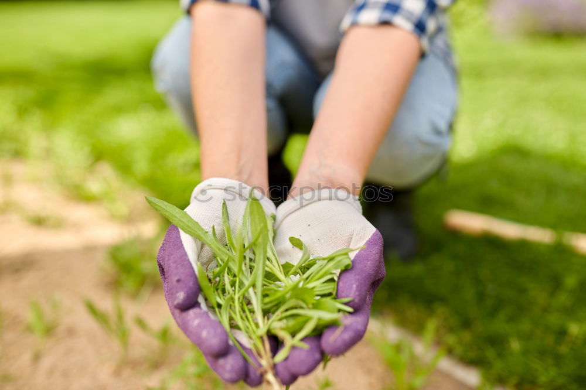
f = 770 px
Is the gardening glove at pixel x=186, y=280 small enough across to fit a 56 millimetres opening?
No.
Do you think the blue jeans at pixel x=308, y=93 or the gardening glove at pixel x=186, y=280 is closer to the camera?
The gardening glove.
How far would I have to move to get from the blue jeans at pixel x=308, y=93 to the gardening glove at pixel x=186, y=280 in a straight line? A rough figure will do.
44 centimetres.
